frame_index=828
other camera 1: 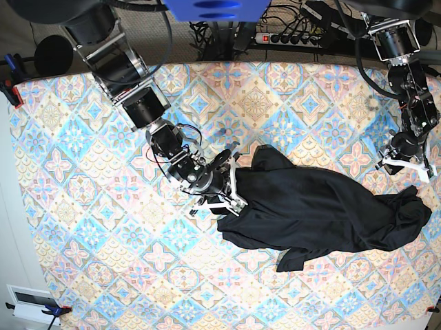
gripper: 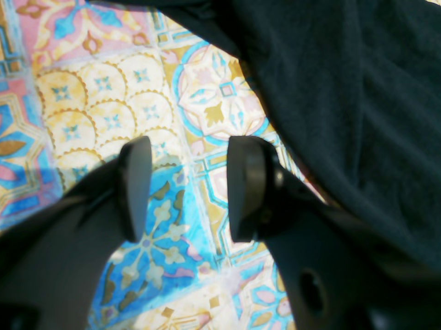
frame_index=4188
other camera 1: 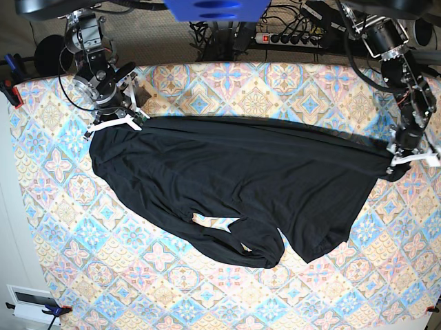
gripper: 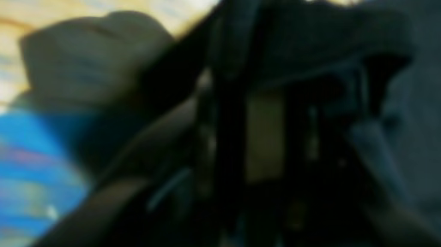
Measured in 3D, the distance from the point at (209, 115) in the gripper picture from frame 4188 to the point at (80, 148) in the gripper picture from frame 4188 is 89 millimetres.
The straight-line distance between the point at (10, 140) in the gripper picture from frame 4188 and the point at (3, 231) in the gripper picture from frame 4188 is 30 millimetres.
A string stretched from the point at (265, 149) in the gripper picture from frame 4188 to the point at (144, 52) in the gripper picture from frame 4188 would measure 101 millimetres.
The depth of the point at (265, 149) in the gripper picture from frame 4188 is 95 millimetres.
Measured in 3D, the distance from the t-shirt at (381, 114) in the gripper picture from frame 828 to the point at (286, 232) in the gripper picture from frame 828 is 208 millimetres.
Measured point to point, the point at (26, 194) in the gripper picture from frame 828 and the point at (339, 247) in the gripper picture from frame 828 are 180 millimetres apart.
